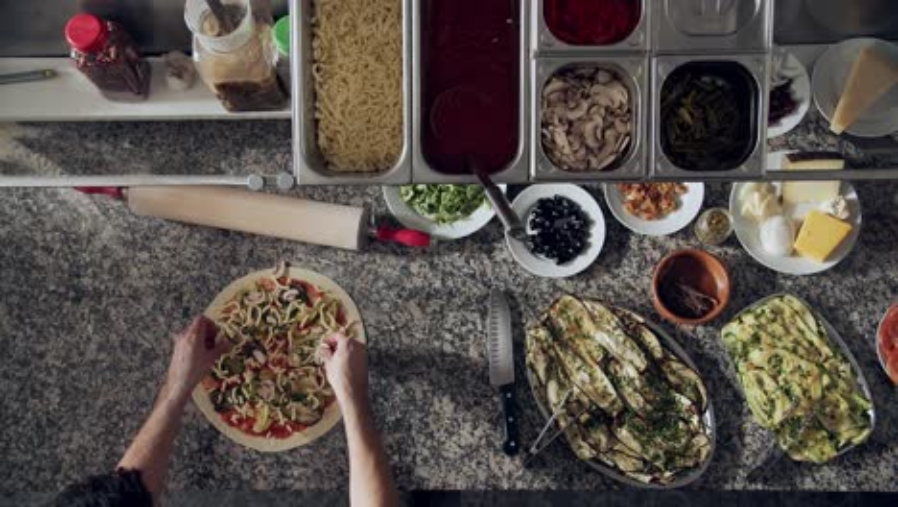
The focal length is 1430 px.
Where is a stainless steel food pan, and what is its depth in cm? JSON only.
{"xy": [638, 110], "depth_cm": 205.0}
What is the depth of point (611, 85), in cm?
206.0
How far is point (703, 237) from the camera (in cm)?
240.0
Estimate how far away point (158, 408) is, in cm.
236.4
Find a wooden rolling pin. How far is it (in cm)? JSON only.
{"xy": [261, 214], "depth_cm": 239.0}
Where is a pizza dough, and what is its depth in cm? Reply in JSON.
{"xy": [329, 410], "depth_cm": 241.3}
